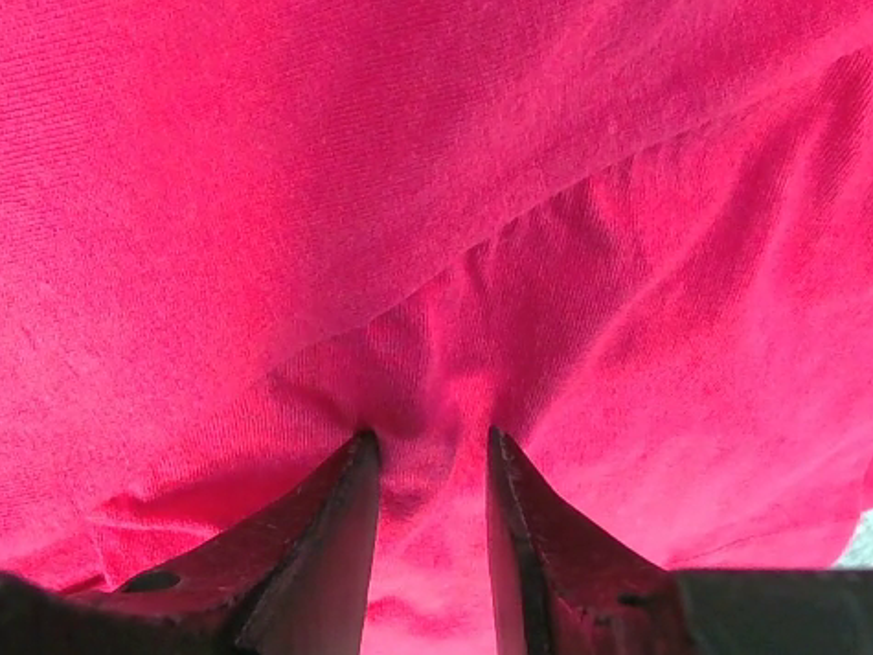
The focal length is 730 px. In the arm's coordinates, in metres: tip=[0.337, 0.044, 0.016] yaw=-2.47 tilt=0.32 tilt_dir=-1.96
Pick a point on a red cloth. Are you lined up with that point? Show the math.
Red cloth: at (658, 197)
Spot straight below the gripper: (430, 450)
Offset right in the picture ≈ 0.042 m
Offset up in the picture ≈ 0.052 m
Picture right, in the arm's axes = (cos(yaw), sin(yaw)) = (cos(-2.47), sin(-2.47)) = (-0.783, -0.622)
Picture up, in the arm's axes = (-sin(yaw), cos(yaw)) = (0.622, -0.783)
Move = offset right × picture right + offset up × picture up = 0.042 × (-0.783, -0.622) + 0.052 × (0.622, -0.783) = (-0.001, -0.067) m
New position = tip + move = (0.337, 0.044) + (-0.001, -0.067) = (0.336, -0.023) m
Length of the move = √((-0.001)² + (-0.067)²) = 0.067 m
Lined up (within 0.02 m)? 0.067 ≥ 0.02, so no
